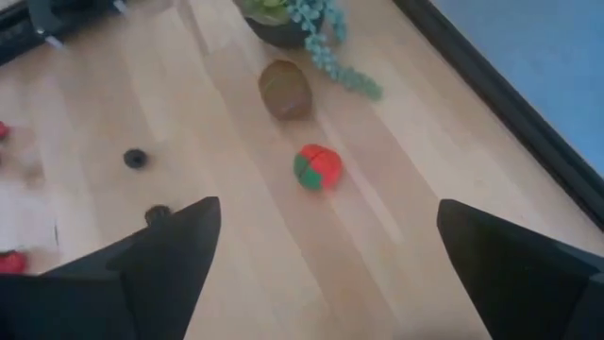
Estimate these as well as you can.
Would the spot at pixel <563, 246> be farther from the viewpoint than the spot at pixel <595, 175>?
(A) Yes
(B) No
=> B
Determine whether the spot at pixel <347, 85> or the spot at pixel <38, 94> is closer to the camera.
(A) the spot at pixel <347, 85>
(B) the spot at pixel <38, 94>
=> A
please estimate depth for the strawberry @ <317, 167>
(A) 61.5 cm
(B) 6.1 cm
(C) 28.5 cm
(D) 13.2 cm
=> C
How far is the strawberry @ <317, 167> located from the spot at pixel <563, 246>?
(A) 22.1 cm
(B) 41.0 cm
(C) 11.9 cm
=> A
I'd like the distance from the camera to the spot at pixel <251, 229>.
(A) 18.0 cm
(B) 10.4 cm
(C) 53.9 cm
(D) 31.2 cm
=> D
Give me the depth of the spot at pixel <434, 110>.
(A) 32.4 cm
(B) 54.7 cm
=> A
